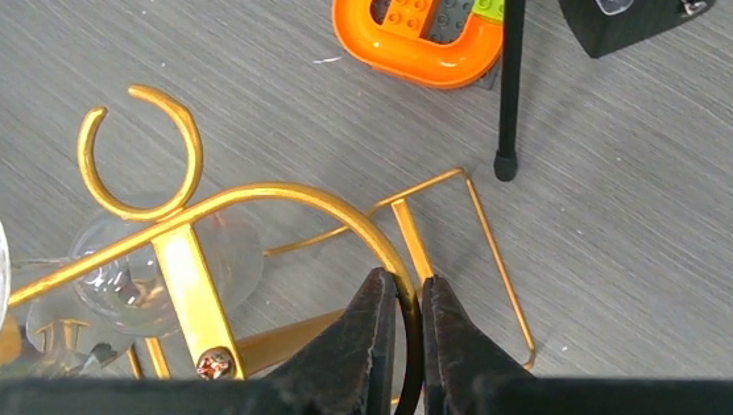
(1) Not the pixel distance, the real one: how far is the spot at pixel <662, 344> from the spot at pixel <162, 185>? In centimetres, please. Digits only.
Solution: 44.5
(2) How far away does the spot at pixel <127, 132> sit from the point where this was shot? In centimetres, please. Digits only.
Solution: 55.3
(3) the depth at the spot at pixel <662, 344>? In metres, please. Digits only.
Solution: 0.409
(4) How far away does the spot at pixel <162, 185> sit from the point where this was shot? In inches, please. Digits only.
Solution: 21.2
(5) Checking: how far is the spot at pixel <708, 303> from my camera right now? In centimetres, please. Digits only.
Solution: 40.2
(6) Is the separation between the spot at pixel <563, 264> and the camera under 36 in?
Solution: yes
